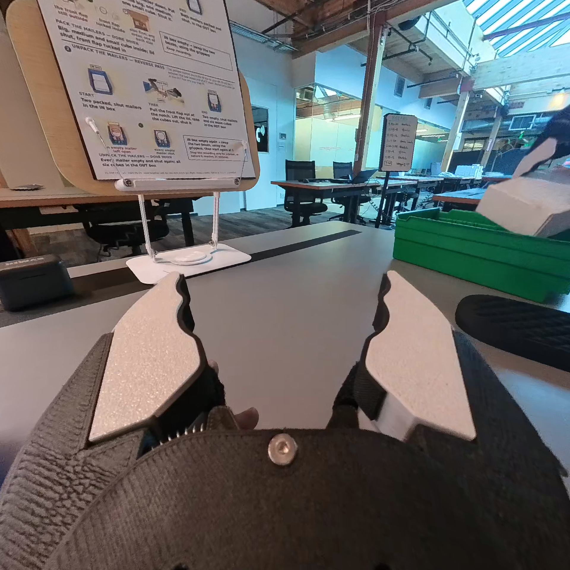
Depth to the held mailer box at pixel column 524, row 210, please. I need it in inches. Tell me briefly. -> I'd estimate 15.0 inches.
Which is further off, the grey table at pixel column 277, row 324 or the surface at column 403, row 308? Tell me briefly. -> The more distant is the grey table at pixel column 277, row 324.
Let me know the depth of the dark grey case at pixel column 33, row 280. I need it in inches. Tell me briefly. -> I'd say 13.0 inches.
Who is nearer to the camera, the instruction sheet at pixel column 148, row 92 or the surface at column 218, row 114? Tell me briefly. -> The instruction sheet at pixel column 148, row 92 is nearer the lens.
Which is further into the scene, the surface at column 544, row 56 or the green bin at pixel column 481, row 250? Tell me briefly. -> That would be the surface at column 544, row 56.
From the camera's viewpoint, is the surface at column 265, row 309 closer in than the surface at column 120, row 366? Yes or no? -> No.
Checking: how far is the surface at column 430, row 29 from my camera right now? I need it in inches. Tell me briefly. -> Roughly 168.0 inches.
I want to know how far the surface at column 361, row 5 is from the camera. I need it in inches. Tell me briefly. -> Somewhere near 148.1 inches.
